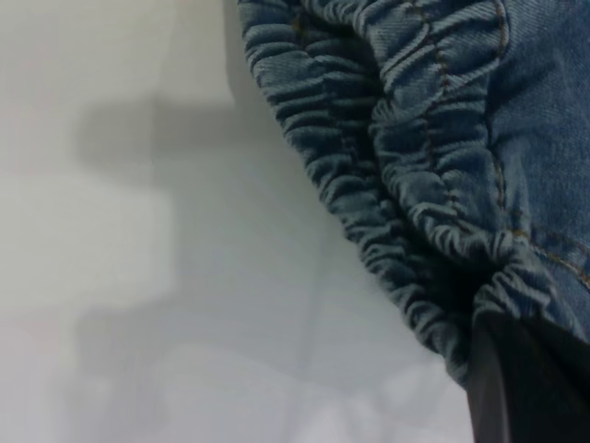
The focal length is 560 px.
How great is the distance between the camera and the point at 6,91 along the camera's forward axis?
0.660ft

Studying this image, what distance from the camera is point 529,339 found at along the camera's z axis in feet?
0.36

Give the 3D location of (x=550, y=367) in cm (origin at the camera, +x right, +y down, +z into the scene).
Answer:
(4.3, 2.4, 9.8)

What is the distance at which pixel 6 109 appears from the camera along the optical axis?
0.20m

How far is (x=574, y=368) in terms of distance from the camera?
9.7cm

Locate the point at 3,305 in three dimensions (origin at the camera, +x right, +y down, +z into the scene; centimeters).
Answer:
(-11.0, 2.9, 21.0)

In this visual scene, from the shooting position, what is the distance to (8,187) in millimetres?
206

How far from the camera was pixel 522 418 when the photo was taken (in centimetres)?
8.4

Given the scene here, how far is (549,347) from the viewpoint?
106 millimetres

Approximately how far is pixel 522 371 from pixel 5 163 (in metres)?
0.18

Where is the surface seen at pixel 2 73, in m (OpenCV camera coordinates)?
(-0.105, -0.054, 0.200)

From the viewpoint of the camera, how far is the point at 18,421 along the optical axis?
218 mm

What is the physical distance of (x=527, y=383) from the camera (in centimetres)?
9.5
